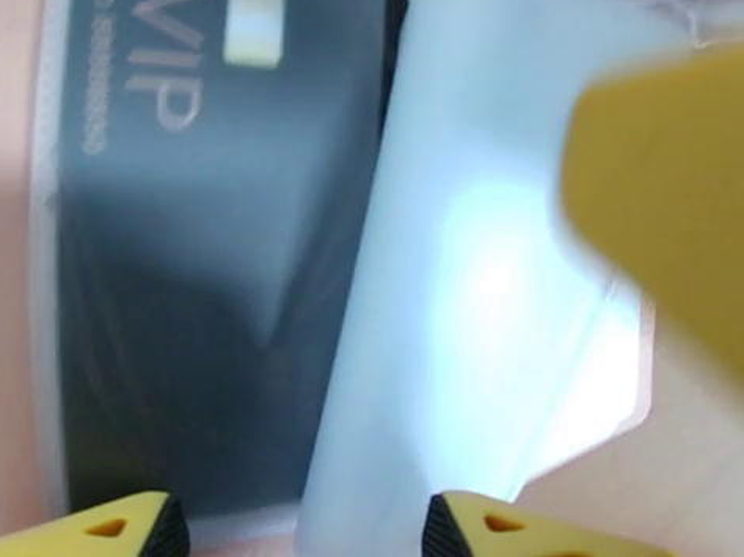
alignment offset from the tool axis to the black card located at (226,76) - 1 inch left; 2 inches up
distance from camera to the black card located at (226,76) - 4 inches
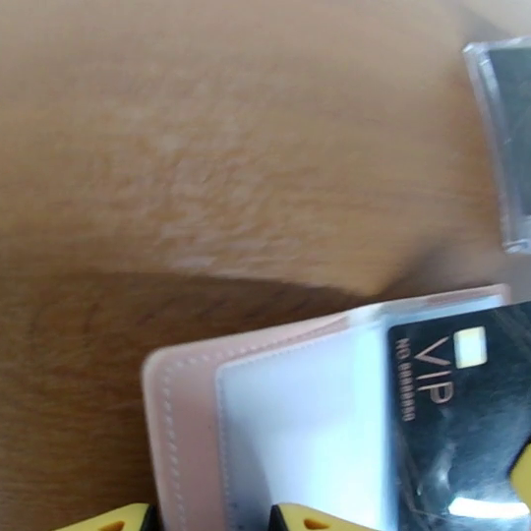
alignment offset from the tool axis to the black card located at (468,370) - 3 inches right; 1 inch up
distance from camera to the black card located at (468,370) - 4 inches
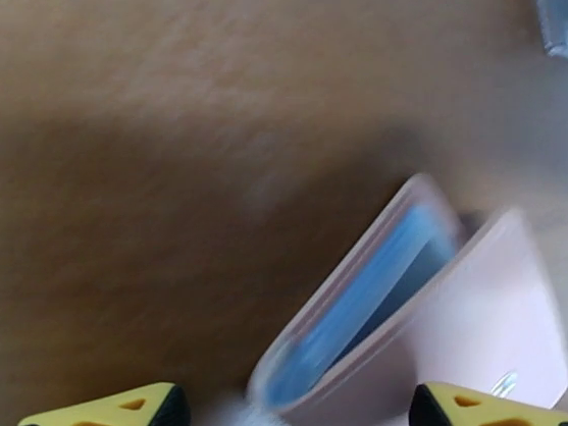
distance from camera to the pink cover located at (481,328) - 4 inches
